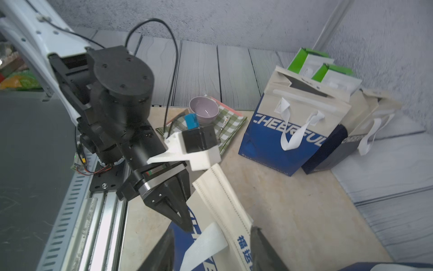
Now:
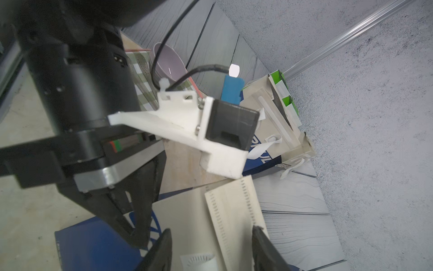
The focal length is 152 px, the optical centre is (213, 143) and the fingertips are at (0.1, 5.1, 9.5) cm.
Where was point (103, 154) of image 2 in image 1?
[143, 177]
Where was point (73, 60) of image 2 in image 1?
[132, 145]
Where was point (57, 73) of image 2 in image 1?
[129, 153]
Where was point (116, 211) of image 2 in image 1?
[173, 211]
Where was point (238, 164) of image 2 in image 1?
[204, 159]
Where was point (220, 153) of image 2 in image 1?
[194, 157]
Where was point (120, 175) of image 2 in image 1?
[153, 185]
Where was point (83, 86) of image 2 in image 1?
[137, 152]
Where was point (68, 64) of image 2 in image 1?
[130, 148]
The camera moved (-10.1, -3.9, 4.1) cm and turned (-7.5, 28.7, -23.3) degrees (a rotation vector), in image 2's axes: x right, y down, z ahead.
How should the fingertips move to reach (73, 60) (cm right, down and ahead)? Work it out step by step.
In image 1: (132, 145)
Lens distortion: small
With the camera's turn undone = (132, 145) rotated by (7.5, -28.7, 23.3) degrees = (-4, 45)
Disparity in x = -4 - 73 = -77 px
Pixels from centre = -4 - 213 = -217 px
Depth = (focal length · move right - pixels from centre · move ahead) / disparity = (152 · (-10.1) - (-217) · 4.1) / (-77) = (-1535.2 - (-889.7)) / (-77) = -645.5 / (-77) = 8.4 cm
Right of the camera ≈ -7.8 cm
Down from the camera ≈ -4.3 cm
Offset = (right, down, depth) - fingertips = (-7.8, -4.3, 8.4) - (0.1, 5.1, 9.5) = (-7.9, -9.4, -1.1) cm
If I closed now, would that point be between the fingertips? no
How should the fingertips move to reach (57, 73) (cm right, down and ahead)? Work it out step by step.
In image 1: (129, 153)
Lens distortion: small
With the camera's turn undone = (129, 153) rotated by (7.5, -28.7, 23.3) degrees = (-17, 54)
Disparity in x = -17 - 57 = -74 px
Pixels from centre = -17 - 213 = -230 px
Depth = (focal length · move right - pixels from centre · move ahead) / disparity = (152 · (-10.1) - (-230) · 4.1) / (-74) = (-1535.2 - (-943)) / (-74) = -592.2 / (-74) = 8.0 cm
Right of the camera ≈ -8.2 cm
Down from the camera ≈ -3.5 cm
Offset = (right, down, depth) - fingertips = (-8.2, -3.5, 8.0) - (0.1, 5.1, 9.5) = (-8.3, -8.6, -1.5) cm
If I closed now, would that point be between the fingertips? no
